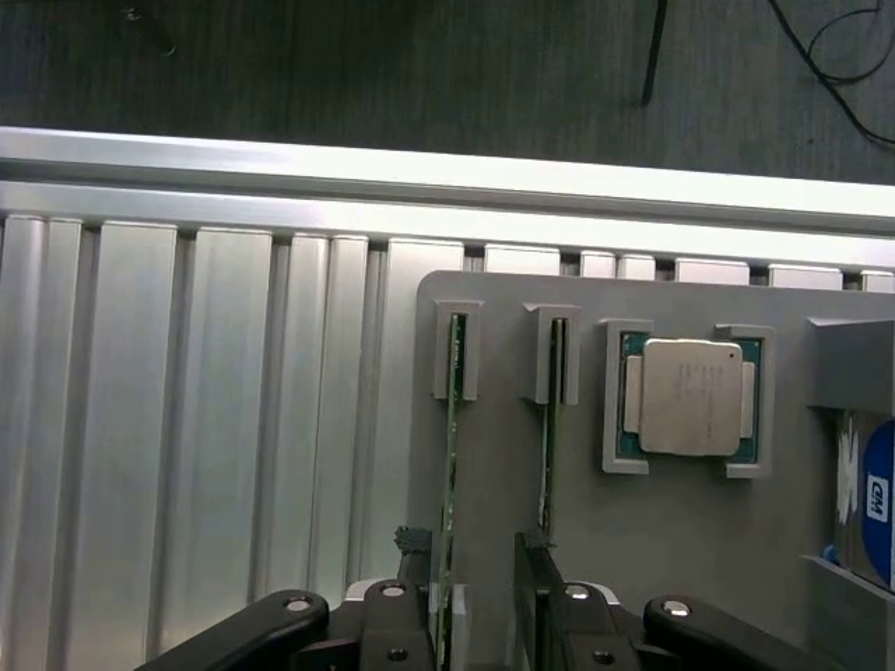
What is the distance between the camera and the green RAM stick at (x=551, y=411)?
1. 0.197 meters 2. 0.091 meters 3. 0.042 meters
1.
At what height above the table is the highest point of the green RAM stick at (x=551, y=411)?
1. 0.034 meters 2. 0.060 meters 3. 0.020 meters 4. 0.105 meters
1.
